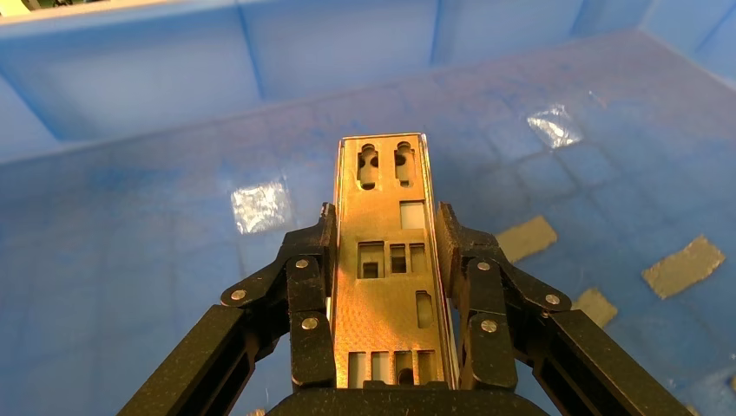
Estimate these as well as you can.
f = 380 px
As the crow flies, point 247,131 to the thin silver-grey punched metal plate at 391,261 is 14.4 cm.
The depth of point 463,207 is 21.0 cm.
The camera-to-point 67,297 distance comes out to 17.5 cm.
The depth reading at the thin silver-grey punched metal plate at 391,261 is 15.2 cm.
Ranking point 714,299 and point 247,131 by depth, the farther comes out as point 247,131.
